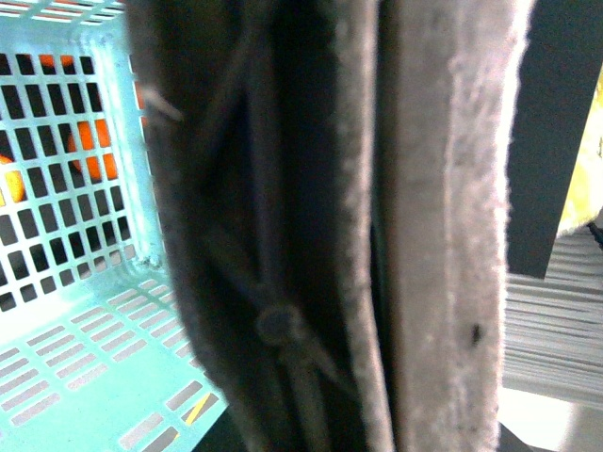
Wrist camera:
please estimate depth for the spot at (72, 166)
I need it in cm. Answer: 29.2 cm
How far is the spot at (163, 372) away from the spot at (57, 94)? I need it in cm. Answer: 21.6 cm
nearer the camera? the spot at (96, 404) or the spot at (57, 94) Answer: the spot at (96, 404)
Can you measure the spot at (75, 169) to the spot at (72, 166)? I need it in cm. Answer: 0.4 cm
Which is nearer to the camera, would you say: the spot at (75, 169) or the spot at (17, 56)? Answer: the spot at (17, 56)
